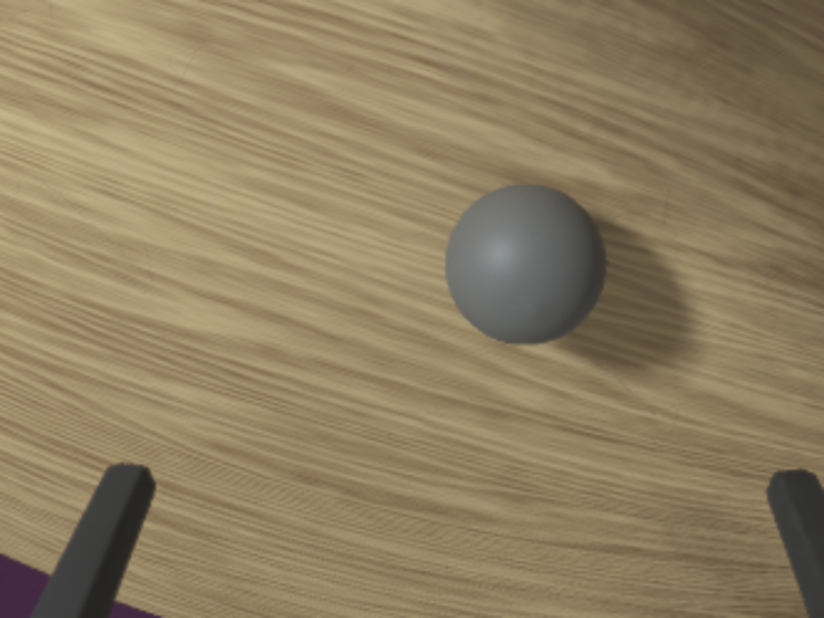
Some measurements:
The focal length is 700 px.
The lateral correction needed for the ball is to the right.
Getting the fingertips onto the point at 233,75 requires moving 5.9 cm to the left, 2.9 cm up and 10.3 cm forward.
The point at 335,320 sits 11.8 cm from the gripper's fingertips.
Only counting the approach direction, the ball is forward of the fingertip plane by 6.6 cm.
